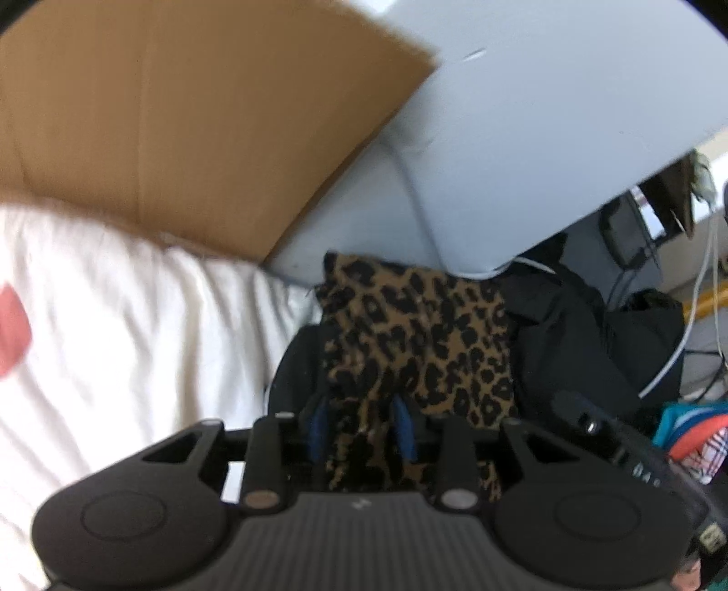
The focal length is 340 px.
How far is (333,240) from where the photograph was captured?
0.937 feet

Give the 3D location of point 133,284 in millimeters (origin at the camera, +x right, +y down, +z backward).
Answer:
(-140, -17, -168)

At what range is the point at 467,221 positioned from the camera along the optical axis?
0.227 metres

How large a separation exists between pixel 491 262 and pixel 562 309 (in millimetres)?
117

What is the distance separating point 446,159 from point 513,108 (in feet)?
0.182

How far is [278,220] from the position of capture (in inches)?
8.79

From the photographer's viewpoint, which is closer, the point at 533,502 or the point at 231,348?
the point at 533,502

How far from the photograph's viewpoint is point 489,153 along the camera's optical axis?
178mm

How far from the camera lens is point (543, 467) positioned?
62 mm

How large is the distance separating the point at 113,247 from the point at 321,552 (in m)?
0.210

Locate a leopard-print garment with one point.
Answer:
(419, 336)

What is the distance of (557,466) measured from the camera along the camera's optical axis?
0.061m

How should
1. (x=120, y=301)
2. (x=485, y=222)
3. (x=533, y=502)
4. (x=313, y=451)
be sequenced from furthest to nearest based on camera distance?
(x=485, y=222), (x=120, y=301), (x=313, y=451), (x=533, y=502)

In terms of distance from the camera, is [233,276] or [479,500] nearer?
[479,500]

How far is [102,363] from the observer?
14.5cm

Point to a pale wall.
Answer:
[523, 136]

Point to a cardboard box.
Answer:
[181,127]

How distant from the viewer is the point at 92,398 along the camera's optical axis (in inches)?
5.31

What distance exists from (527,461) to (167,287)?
0.203m

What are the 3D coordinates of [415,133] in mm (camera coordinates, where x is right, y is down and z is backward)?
(31, -108, -179)
